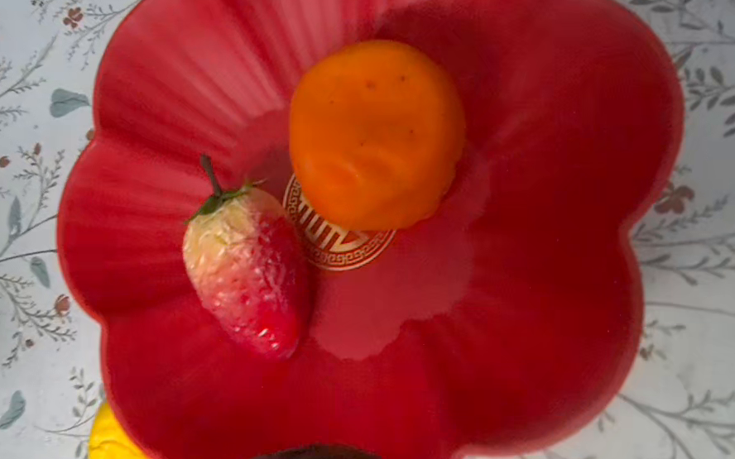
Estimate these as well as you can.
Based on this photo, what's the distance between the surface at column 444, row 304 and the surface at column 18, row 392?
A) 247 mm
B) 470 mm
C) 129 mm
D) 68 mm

A

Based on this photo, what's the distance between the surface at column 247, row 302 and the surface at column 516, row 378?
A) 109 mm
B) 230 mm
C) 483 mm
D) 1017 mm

A

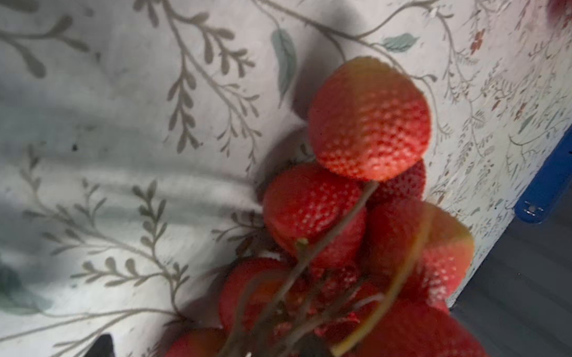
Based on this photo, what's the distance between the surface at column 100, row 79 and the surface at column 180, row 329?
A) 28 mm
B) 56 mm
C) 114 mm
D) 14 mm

C

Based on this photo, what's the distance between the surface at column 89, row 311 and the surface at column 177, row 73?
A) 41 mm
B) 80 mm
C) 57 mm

B

